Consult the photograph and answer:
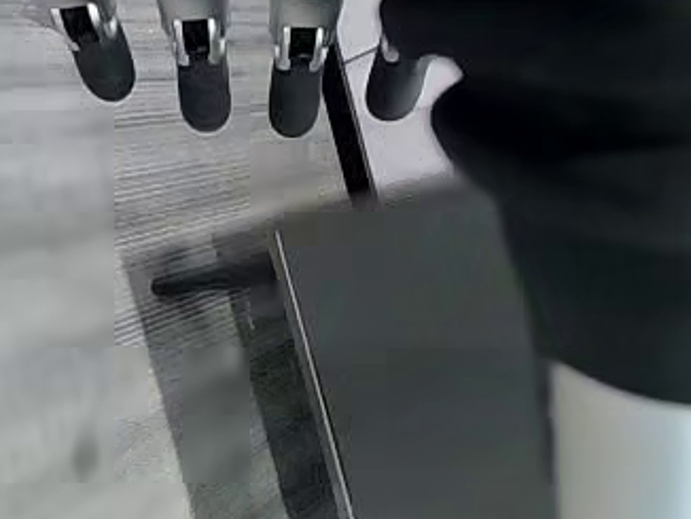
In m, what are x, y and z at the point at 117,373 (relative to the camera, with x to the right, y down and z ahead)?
(-0.290, 0.146, 0.826)

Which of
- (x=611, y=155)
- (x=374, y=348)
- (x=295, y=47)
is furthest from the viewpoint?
(x=374, y=348)

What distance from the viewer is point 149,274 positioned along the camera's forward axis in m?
0.940

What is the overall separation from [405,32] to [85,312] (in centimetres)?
82.9

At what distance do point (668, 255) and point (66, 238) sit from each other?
87.3 cm

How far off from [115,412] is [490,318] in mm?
493

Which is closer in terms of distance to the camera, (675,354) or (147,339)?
(675,354)

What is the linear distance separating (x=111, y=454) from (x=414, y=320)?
430 mm

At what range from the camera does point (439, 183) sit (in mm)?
558

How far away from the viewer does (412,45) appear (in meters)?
0.071

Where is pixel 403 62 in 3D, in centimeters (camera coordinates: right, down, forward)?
(1.4, -4.8, 16.2)

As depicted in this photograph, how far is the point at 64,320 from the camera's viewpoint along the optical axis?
0.790 meters

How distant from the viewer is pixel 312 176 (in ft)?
3.871

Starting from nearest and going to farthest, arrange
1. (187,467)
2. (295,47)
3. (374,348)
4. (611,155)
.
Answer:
1. (611,155)
2. (295,47)
3. (374,348)
4. (187,467)

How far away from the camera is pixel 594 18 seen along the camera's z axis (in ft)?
0.174

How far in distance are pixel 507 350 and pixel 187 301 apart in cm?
55.1

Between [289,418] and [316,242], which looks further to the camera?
[289,418]

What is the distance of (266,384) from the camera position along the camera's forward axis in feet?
3.381

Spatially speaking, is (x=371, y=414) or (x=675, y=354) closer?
(x=675, y=354)

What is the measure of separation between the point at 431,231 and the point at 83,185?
1.845ft

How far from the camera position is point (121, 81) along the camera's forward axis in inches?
6.55

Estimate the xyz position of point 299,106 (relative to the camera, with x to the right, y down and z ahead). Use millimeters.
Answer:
(-13, -43, 186)

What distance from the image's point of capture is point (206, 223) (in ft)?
3.588
